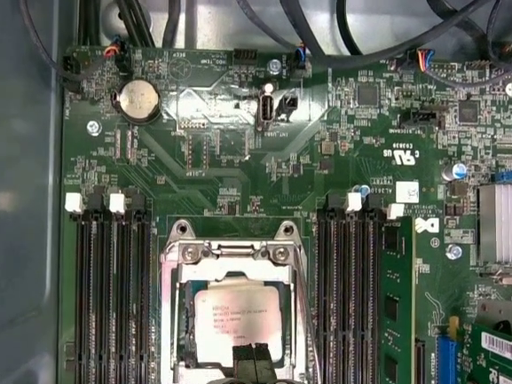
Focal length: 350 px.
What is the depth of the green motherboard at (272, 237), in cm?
18.8
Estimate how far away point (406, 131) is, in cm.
19.2
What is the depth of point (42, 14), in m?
0.165
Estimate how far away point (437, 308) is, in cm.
19.1
